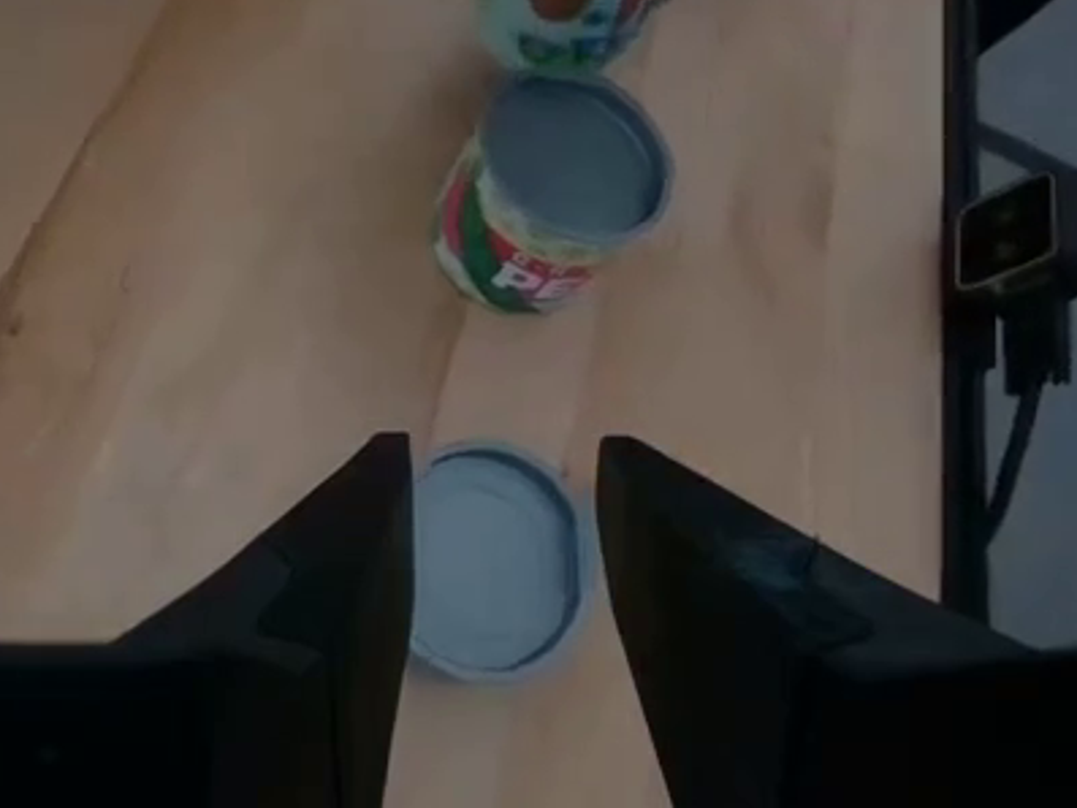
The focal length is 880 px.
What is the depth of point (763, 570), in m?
0.070
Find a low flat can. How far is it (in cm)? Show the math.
Location: (495, 551)
Endpoints: (496, 680), (504, 447)
Size in the image = √((504 - 496)² + (680 - 447)²) = 233 px
Physical size ≈ 6.3 cm
Depth = focal length × physical size / size in the image = 880 × 6.3 / 233 = 23.8 cm
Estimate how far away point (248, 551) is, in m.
0.073
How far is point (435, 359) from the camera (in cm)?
29.3
